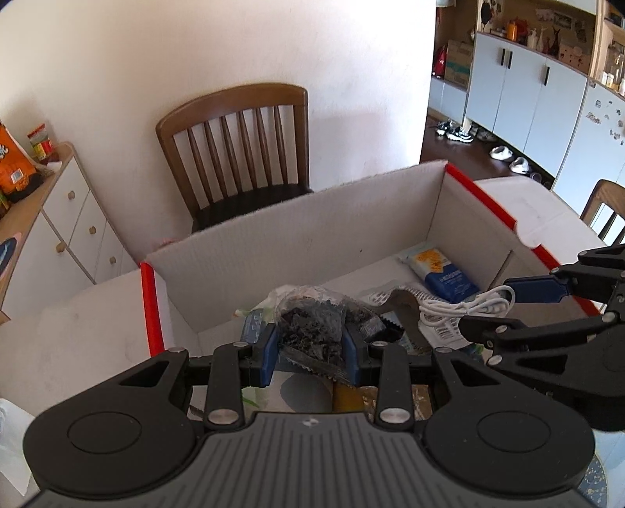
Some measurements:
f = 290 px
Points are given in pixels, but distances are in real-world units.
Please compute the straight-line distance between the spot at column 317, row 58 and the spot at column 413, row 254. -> 77.0cm
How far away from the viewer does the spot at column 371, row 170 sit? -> 116.5cm
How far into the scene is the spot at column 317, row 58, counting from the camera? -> 75.6cm
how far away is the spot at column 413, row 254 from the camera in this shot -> 31.1cm
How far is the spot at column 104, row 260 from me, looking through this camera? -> 73.6cm
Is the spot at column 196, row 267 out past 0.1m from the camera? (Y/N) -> Y
